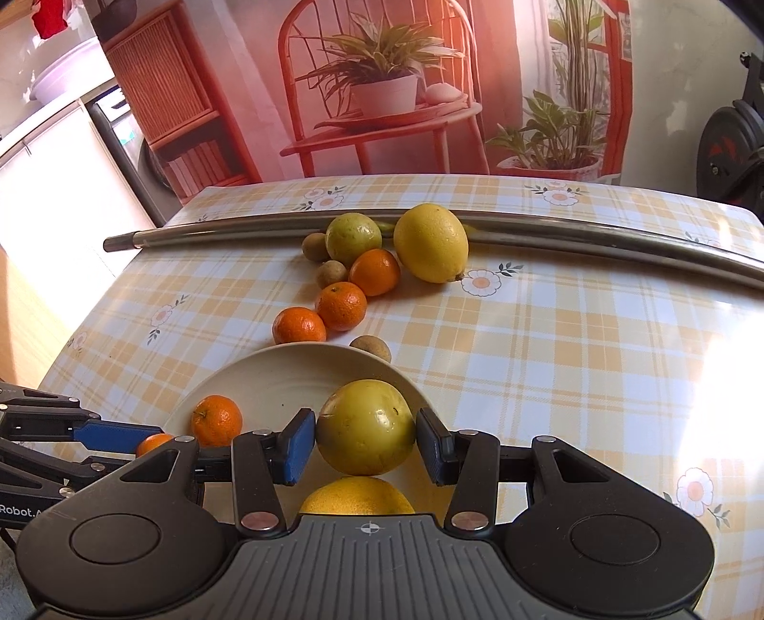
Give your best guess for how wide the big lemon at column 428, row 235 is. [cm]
approx. 5.4 cm
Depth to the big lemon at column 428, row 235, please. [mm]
approx. 240 mm
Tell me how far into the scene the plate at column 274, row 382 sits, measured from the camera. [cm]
approx. 23.5 cm
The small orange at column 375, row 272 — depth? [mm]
approx. 261 mm
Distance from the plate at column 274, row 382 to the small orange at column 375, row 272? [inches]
approx. 4.2 in
